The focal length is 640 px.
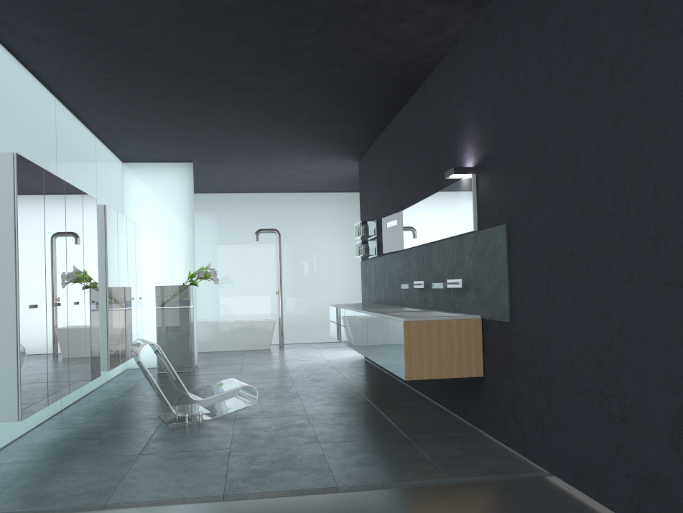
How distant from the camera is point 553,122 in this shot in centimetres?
440

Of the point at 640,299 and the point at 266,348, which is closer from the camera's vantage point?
the point at 640,299

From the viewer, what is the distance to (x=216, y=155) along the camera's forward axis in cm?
1140

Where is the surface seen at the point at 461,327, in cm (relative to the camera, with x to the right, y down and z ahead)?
(109, 64, 578)

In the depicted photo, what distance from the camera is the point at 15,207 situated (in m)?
5.28

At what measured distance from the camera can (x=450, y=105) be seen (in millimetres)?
6635

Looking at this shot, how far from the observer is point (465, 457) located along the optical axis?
5032mm

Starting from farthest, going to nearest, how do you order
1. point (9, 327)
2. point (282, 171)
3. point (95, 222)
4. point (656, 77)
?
1. point (282, 171)
2. point (95, 222)
3. point (9, 327)
4. point (656, 77)

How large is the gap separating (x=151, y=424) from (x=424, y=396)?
323cm

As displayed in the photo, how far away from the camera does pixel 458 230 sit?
20.8 feet

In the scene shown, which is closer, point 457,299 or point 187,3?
point 187,3

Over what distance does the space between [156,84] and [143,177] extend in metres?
4.60

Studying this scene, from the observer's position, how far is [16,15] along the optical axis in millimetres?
5518

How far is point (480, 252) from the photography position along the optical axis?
580 cm

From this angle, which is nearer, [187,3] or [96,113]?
[187,3]

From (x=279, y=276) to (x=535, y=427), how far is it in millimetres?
10751

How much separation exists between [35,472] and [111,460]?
568mm

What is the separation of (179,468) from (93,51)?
4.14 m

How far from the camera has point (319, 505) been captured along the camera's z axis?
4.06m

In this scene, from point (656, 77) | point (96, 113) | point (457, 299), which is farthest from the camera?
point (96, 113)

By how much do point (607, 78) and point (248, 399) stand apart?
5.04 meters

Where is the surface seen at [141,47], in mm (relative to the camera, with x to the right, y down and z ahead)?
(-1961, -2048, 6297)

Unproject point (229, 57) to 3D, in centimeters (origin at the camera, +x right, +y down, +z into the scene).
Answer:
(-116, -205, 665)
